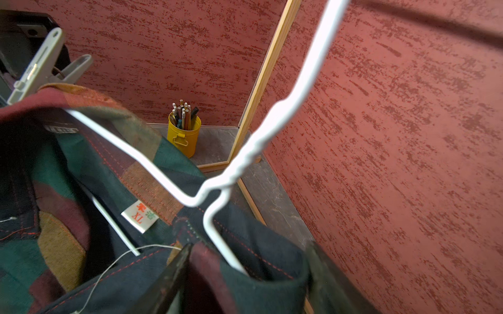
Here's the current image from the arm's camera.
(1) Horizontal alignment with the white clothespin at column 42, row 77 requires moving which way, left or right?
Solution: left
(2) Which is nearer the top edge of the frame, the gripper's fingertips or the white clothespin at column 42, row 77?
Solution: the white clothespin at column 42, row 77
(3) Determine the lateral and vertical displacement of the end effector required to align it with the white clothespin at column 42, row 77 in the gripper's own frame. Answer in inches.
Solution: 5.3 left and 3.1 up
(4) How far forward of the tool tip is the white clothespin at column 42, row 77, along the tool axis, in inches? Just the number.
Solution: 2.3
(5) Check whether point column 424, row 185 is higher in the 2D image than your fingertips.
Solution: yes
